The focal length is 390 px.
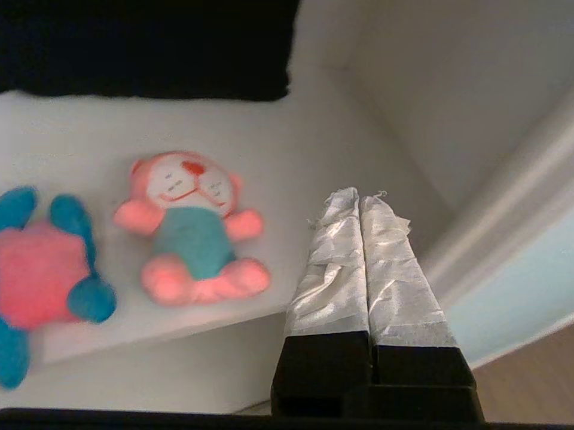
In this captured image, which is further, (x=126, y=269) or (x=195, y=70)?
(x=195, y=70)

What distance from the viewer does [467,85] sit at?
537 millimetres

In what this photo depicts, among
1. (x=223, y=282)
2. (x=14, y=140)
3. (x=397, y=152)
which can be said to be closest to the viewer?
(x=223, y=282)

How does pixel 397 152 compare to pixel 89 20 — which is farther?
pixel 397 152

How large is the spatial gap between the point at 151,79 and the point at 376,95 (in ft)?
1.320

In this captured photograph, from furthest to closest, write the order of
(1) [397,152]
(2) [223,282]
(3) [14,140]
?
(1) [397,152], (3) [14,140], (2) [223,282]

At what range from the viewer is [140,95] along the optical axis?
1.995 feet

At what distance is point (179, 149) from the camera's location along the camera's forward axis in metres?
0.563

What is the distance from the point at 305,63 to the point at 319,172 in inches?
9.46

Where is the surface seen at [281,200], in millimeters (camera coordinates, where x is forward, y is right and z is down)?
(543, -7, -20)

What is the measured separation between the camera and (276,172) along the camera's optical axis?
0.582 meters

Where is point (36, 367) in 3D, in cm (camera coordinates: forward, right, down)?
(32.9, -20.3, 12.5)

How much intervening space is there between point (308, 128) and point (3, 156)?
0.434 metres

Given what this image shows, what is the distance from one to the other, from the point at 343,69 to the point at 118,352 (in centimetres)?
61.8

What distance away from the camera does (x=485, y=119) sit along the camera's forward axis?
0.514 metres

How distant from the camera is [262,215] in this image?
512mm

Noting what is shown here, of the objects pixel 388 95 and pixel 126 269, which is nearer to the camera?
pixel 126 269

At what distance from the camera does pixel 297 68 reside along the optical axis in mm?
738

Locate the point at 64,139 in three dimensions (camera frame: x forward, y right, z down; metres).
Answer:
(0.516, -0.281, -0.096)

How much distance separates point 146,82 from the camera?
59.6 cm

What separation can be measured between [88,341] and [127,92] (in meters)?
0.386

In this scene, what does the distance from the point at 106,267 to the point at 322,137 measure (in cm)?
41.4

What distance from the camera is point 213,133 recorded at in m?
0.607
